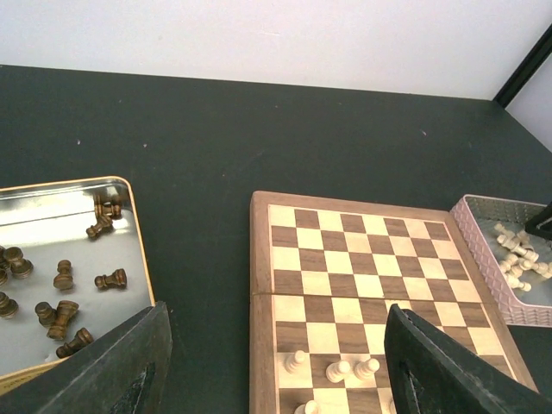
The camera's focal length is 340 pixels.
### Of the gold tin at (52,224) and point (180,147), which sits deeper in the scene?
Point (180,147)

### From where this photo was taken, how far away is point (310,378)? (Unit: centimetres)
30 centimetres

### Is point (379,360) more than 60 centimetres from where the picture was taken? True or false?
False

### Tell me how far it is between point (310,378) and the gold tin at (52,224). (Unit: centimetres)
31 centimetres

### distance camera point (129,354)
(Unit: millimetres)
71 millimetres

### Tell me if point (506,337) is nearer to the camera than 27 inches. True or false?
True

